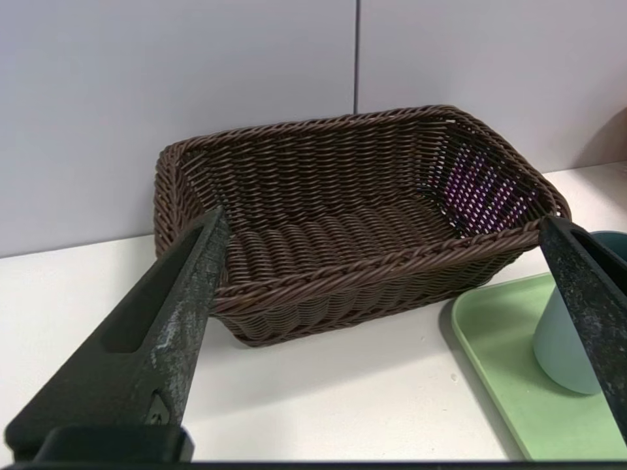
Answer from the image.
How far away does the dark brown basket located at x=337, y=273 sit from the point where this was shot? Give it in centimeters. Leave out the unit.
26.1
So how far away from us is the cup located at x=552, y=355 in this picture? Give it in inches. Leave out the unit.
11.2
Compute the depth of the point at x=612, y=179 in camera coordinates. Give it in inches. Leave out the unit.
19.7
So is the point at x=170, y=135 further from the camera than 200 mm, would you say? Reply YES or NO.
YES
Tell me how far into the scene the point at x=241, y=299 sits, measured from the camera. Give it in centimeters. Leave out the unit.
25.1
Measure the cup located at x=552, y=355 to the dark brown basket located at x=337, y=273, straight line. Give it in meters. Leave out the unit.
0.168
